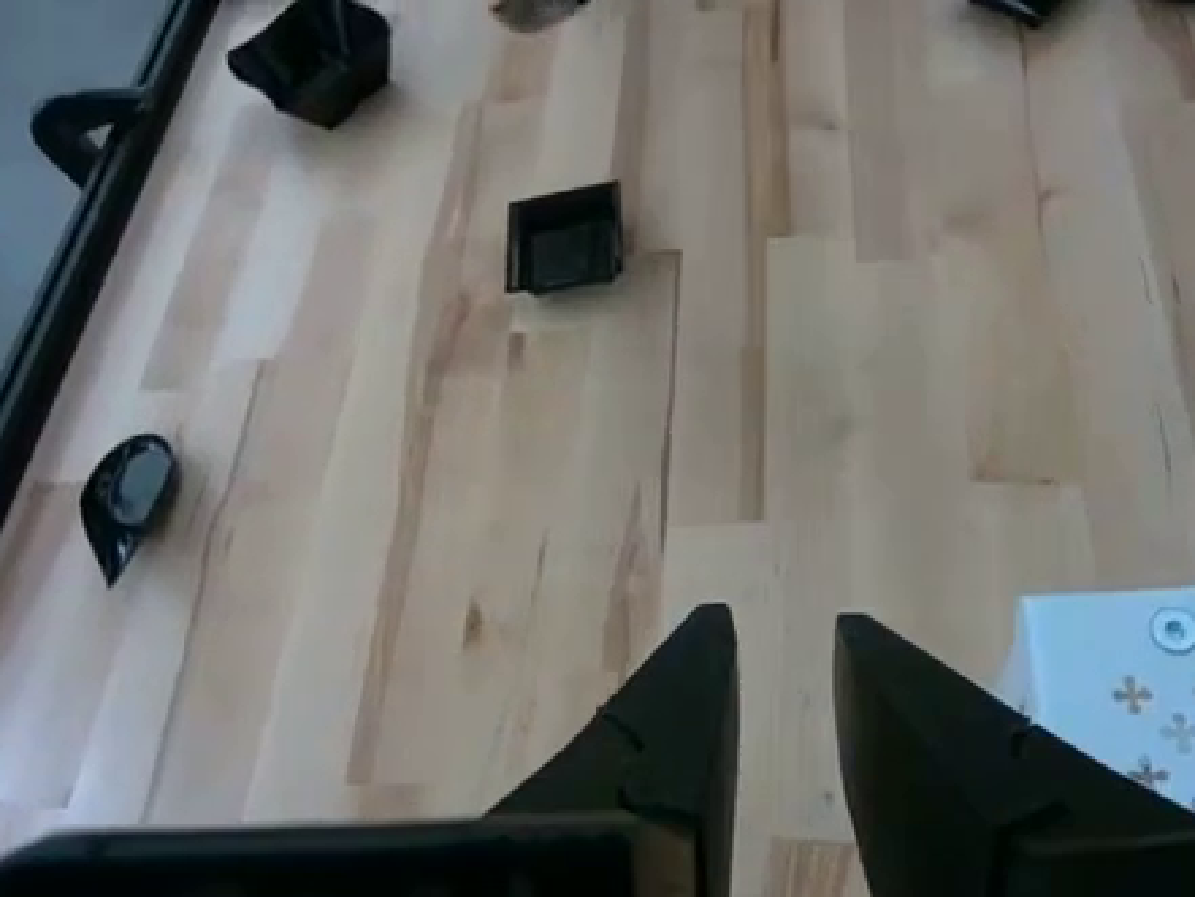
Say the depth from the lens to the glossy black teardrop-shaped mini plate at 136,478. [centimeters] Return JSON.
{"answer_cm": 44.1}
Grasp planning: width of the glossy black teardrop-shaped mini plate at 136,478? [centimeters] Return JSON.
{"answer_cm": 6.1}
